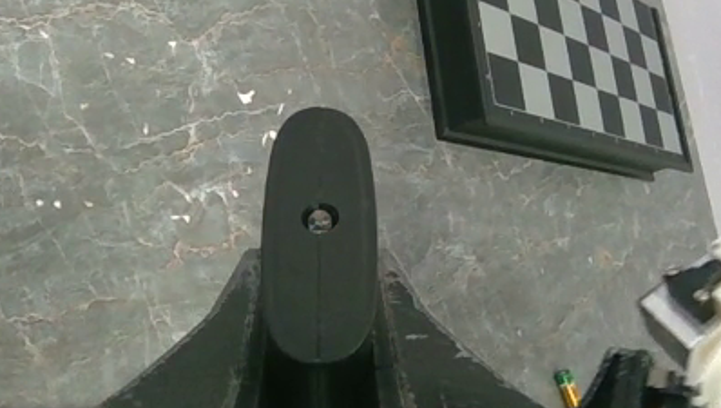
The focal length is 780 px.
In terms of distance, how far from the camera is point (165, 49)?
0.362m

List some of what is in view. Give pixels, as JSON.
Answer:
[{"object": "yellowish-tipped cylinder", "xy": [564, 385]}]

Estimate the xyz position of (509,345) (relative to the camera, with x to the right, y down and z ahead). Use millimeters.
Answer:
(95, 90, 508)

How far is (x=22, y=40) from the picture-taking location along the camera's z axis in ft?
1.023

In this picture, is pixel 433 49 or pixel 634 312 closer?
pixel 433 49

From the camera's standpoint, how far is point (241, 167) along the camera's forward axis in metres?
0.380

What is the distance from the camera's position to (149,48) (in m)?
0.356

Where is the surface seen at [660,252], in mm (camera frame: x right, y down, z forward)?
(263, 43, 701)

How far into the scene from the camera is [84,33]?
1.093ft

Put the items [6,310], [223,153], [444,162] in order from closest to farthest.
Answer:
1. [6,310]
2. [223,153]
3. [444,162]

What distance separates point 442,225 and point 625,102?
23.6 cm

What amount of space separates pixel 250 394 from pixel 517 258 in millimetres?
466

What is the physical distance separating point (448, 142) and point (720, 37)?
1.649 ft

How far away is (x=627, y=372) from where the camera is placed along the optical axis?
0.325 meters

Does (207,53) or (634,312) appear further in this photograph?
(634,312)

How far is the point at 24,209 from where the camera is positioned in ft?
0.977

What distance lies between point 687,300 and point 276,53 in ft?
0.773

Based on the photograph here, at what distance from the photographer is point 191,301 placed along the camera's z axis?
0.344m
